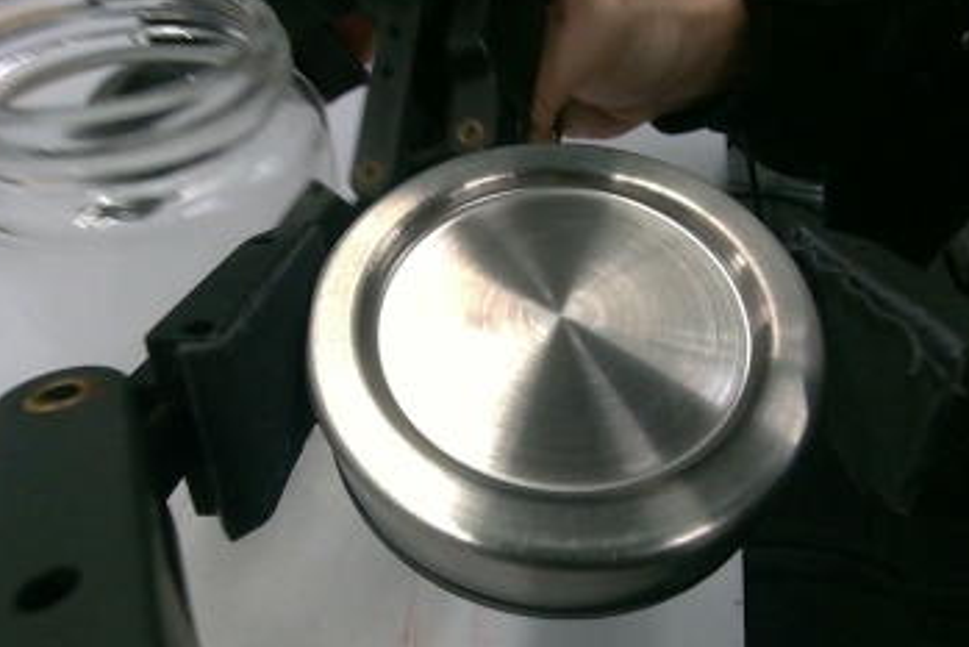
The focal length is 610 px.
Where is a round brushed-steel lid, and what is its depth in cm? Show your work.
Position in the image: (562, 359)
Opposite edges: (312, 379), (817, 379)
Span in pixels = 817 - 312 = 505 px
Physical span: about 6.8 cm
Distance = focal length * physical span / span in pixels = 610 * 6.8 / 505 = 8.2 cm
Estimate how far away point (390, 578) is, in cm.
20.7
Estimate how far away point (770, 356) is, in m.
0.08
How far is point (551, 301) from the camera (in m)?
0.09
